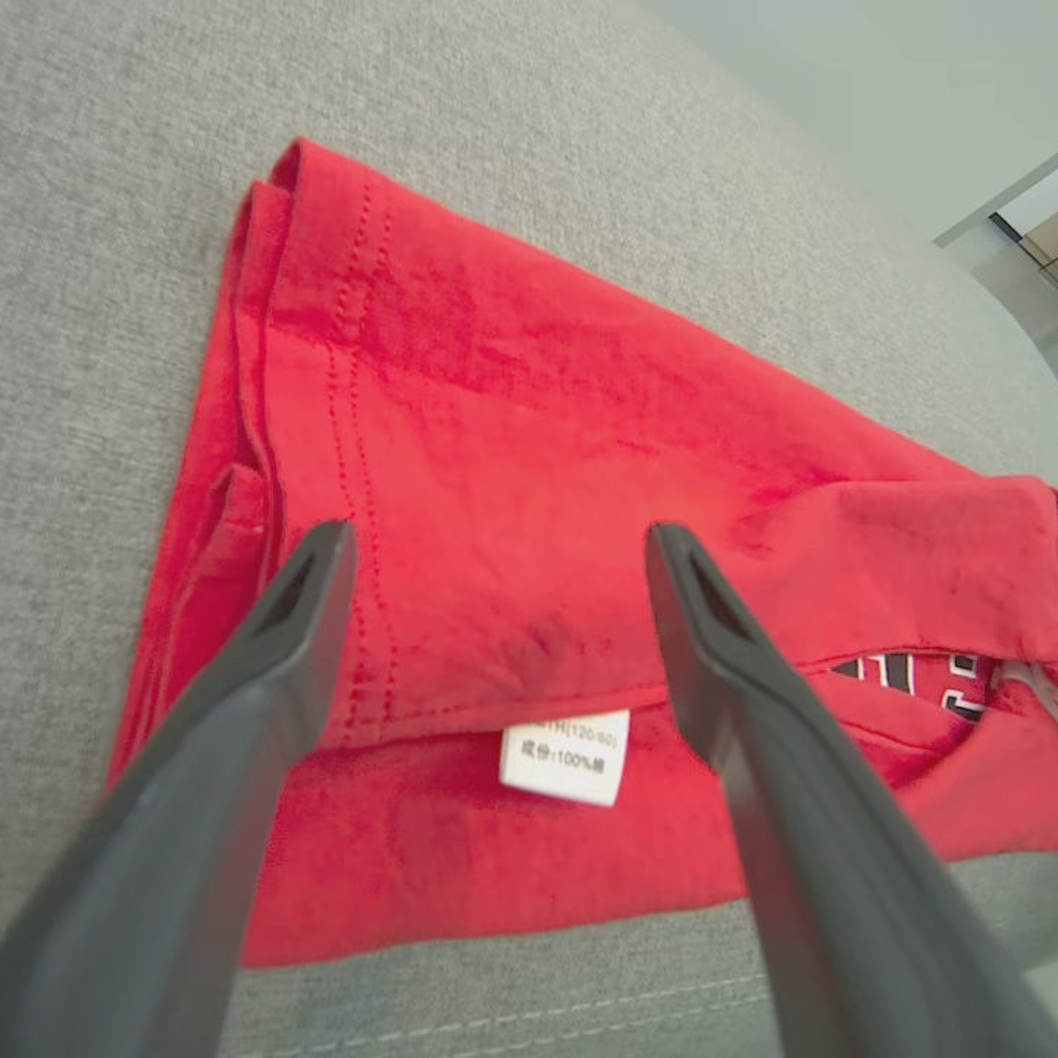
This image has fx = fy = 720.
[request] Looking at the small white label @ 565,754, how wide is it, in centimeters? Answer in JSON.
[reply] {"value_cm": 1.4}
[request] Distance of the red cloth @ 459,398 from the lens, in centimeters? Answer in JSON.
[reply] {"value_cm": 14.4}
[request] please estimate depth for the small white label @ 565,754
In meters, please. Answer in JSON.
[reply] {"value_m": 0.128}
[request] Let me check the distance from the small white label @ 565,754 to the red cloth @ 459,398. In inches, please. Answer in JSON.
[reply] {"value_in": 2.8}
